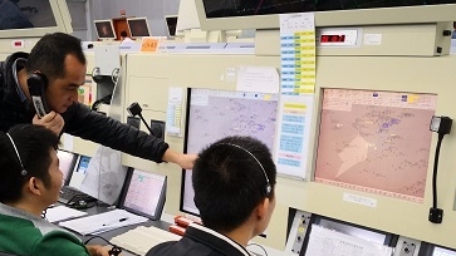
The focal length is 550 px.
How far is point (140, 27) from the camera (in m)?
7.223
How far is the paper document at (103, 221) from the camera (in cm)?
226.6
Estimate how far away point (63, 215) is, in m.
2.379
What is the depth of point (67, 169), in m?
2.844
